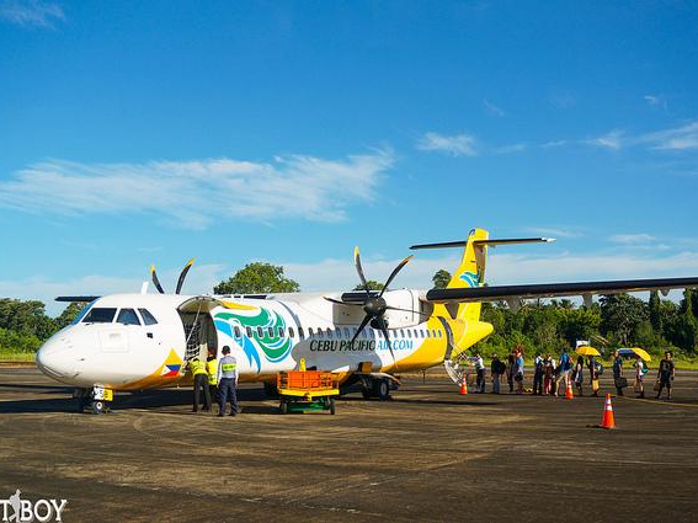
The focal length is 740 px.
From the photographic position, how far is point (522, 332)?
71.5m

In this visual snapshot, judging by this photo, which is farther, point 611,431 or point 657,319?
point 657,319

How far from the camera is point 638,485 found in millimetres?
8644

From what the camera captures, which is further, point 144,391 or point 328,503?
point 144,391

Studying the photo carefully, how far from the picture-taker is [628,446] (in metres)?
12.2

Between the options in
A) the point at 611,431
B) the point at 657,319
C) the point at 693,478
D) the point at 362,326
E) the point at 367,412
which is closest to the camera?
the point at 693,478

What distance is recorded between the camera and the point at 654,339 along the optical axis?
235ft

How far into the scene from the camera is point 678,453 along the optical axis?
11.3 meters

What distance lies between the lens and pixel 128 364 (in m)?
16.8

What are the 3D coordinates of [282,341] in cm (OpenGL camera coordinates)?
(-195, -235, -2170)

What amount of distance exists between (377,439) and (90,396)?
7.76m

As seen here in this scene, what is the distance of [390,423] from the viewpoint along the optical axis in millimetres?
15989

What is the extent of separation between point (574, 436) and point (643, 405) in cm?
896

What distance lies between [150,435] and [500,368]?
55.1 feet

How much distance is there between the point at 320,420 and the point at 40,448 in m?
6.81

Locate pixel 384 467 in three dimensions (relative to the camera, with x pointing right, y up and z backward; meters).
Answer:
(0.48, -2.78, -10.02)

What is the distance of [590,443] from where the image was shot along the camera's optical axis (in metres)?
12.5

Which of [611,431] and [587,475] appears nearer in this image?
[587,475]

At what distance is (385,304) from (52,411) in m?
10.4

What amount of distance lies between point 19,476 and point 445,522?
5.39 meters

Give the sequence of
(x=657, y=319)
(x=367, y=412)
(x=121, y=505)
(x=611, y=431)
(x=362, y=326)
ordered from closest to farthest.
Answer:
1. (x=121, y=505)
2. (x=611, y=431)
3. (x=367, y=412)
4. (x=362, y=326)
5. (x=657, y=319)

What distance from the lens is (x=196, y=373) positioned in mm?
18594

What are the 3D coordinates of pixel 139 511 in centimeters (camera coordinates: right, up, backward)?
(-206, -246, -726)
